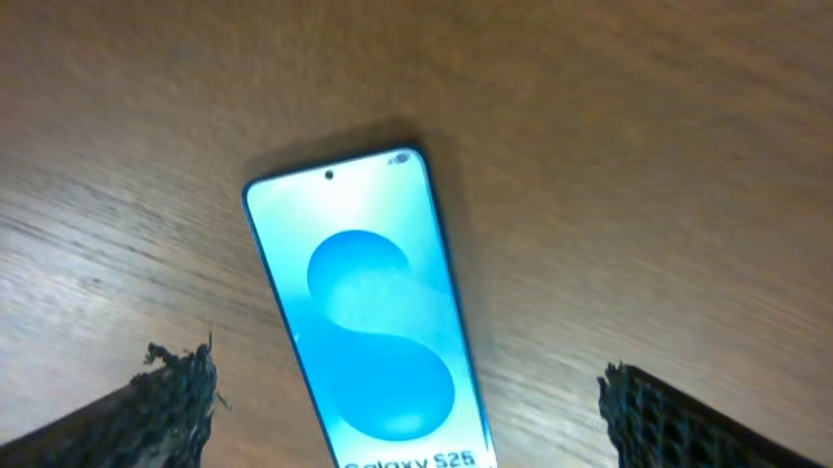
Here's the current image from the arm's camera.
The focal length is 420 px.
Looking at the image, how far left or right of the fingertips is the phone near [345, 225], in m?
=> About 0.028 meters to the left, I think.
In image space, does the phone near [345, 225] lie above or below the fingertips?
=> The phone near [345, 225] appears above the fingertips in the image.
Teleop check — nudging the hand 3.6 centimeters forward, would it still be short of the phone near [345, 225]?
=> yes
